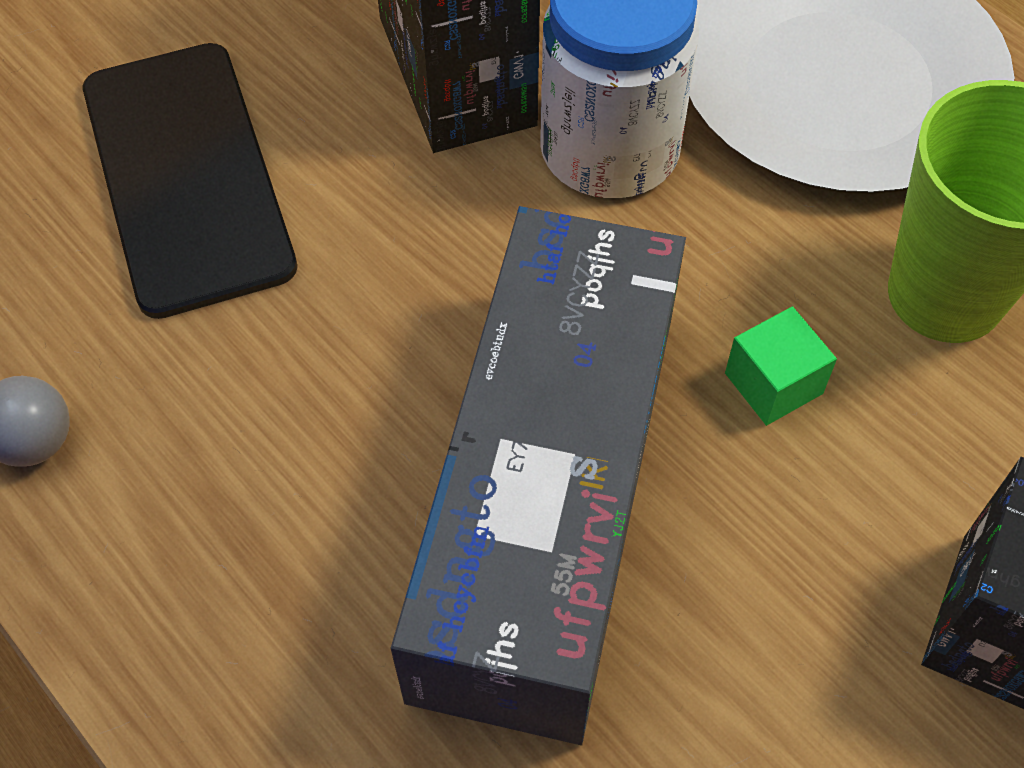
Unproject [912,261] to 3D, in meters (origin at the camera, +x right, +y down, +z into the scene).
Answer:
(0.178, -0.054, 0.601)

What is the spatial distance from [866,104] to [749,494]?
235 mm

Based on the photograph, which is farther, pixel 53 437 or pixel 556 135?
pixel 556 135

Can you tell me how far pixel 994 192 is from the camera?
2.041 feet

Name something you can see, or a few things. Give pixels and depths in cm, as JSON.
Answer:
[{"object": "phone", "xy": [187, 181], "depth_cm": 67.4}, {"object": "plate", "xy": [837, 80], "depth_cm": 71.1}]

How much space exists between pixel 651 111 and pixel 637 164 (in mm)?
36

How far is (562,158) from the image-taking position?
0.66 m

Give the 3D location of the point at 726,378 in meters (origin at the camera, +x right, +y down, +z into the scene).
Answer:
(0.099, -0.003, 0.625)

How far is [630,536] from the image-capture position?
586 millimetres

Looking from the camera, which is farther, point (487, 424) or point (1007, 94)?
point (1007, 94)

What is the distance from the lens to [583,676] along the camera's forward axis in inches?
19.01

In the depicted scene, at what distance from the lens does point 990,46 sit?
27.77 inches

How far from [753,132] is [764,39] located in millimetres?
73

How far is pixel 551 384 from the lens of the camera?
0.54 m

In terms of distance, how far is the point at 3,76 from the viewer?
72.0cm

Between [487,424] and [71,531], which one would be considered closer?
[487,424]

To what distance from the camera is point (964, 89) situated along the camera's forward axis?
22.62 inches

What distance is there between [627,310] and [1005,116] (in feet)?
0.62
